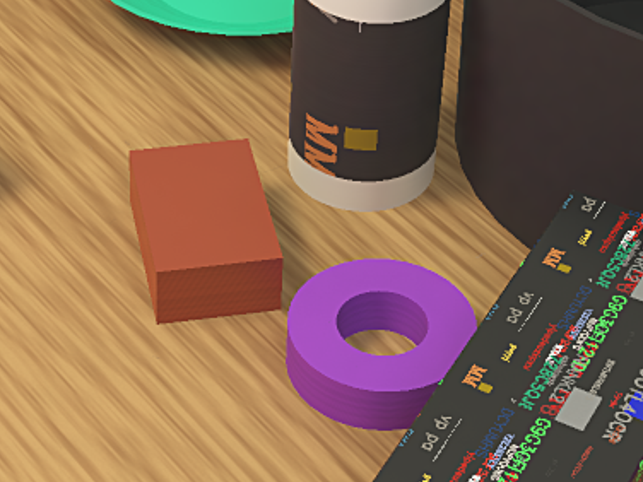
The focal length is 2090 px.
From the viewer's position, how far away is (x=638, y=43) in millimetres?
693

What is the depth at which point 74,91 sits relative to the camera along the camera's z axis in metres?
0.84

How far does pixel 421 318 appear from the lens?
73.4 centimetres

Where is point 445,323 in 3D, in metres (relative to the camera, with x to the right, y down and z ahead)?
(0.043, 0.029, 0.726)

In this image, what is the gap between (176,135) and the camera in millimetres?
826

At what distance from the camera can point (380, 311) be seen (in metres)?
0.74

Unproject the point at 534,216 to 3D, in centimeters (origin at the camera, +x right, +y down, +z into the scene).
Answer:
(7.9, -0.9, 77.3)

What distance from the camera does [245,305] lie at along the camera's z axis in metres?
0.75

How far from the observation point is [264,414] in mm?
717

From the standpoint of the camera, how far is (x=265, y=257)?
0.74 metres

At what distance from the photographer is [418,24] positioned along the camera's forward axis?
74.3 cm
